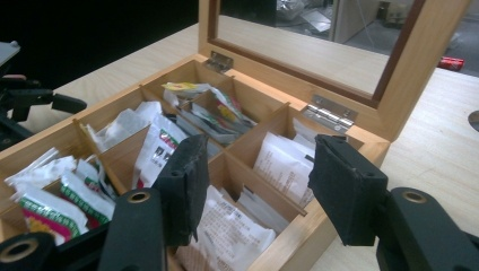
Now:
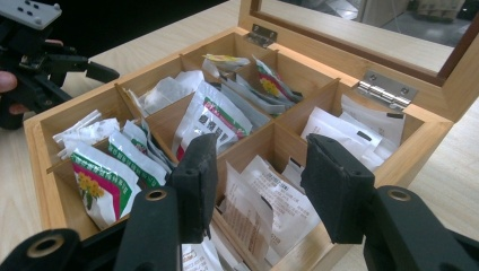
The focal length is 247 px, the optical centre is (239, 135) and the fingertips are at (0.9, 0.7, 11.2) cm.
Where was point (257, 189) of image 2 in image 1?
[212, 218]
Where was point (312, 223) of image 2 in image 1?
[262, 250]
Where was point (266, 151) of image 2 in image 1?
[221, 180]
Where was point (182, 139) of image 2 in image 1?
[140, 171]
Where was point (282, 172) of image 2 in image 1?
[238, 199]
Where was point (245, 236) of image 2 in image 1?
[199, 269]
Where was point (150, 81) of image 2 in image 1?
[111, 114]
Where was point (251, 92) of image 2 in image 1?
[204, 121]
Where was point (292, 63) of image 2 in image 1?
[246, 89]
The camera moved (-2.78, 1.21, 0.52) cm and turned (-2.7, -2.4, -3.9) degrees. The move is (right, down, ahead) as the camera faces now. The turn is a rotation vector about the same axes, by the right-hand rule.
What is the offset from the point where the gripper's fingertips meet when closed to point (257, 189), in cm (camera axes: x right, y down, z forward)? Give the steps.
Same point in image 1: (212, 218)
Lens distortion: small
Without the rotation = (212, 218) rotated by (2.7, 2.4, 3.9) degrees = (218, 203)
Parallax in x = 218 - 257 = -39 px
Pixels from centre = 218 - 239 = -21 px
Depth = (focal length * move right - pixels from centre * move ahead) / parallax = (247 * (-2.78) - (-21) * 0.52) / (-39) = (-686.66 - (-10.92)) / (-39) = -675.74 / (-39) = 17.3 cm
Right of the camera = (x - centre x) * depth / focal length = (257 - 239) * 17.3 / 247 = 1.3 cm
Down from the camera = (y - centre y) * depth / focal length = (189 - 135) * 17.3 / 247 = 3.8 cm
From the fingertips = (right, down, depth) - fingertips = (1.3, 3.8, 17.3) - (0.9, 0.7, 11.2) = (0.4, 3.1, 6.1) cm
Between the fingers? no
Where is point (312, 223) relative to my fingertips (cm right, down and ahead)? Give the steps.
Same point in image 1: (262, 250)
Lens distortion: small
Without the rotation = (262, 250) rotated by (2.7, 2.4, 3.9) degrees = (265, 238)
Parallax in x = 265 - 312 = -47 px
Pixels from centre = 265 - 239 = 26 px
Depth = (focal length * move right - pixels from centre * move ahead) / parallax = (247 * (-2.78) - 26 * 0.52) / (-47) = (-686.66 - 13.52) / (-47) = -700.18 / (-47) = 14.9 cm
Right of the camera = (x - centre x) * depth / focal length = (312 - 239) * 14.9 / 247 = 4.4 cm
Down from the camera = (y - centre y) * depth / focal length = (223 - 135) * 14.9 / 247 = 5.3 cm
From the fingertips = (right, down, depth) - fingertips = (4.4, 5.3, 14.9) - (0.9, 0.7, 11.2) = (3.5, 4.6, 3.7) cm
Between the fingers? no
